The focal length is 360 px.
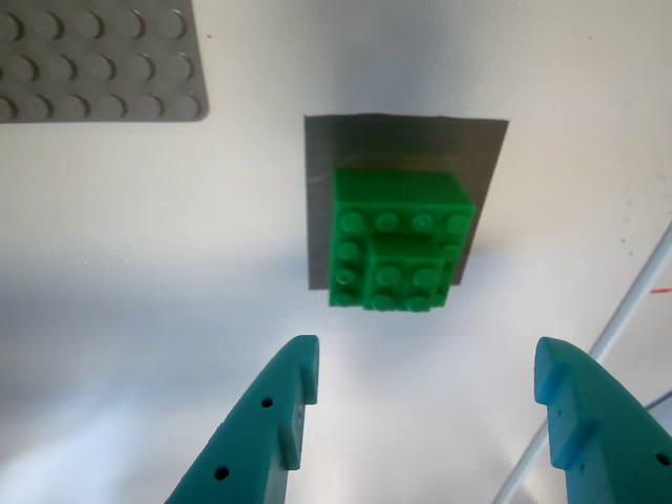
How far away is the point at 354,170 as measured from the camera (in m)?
0.091

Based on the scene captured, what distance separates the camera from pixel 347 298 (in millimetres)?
90

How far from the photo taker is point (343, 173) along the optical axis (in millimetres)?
89

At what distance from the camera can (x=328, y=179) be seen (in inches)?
3.73

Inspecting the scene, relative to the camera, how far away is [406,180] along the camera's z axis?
0.290 ft

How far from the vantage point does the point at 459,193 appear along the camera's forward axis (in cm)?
8.4

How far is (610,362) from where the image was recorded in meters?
0.148

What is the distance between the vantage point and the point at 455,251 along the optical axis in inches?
3.28

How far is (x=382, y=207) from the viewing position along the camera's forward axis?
0.257 feet
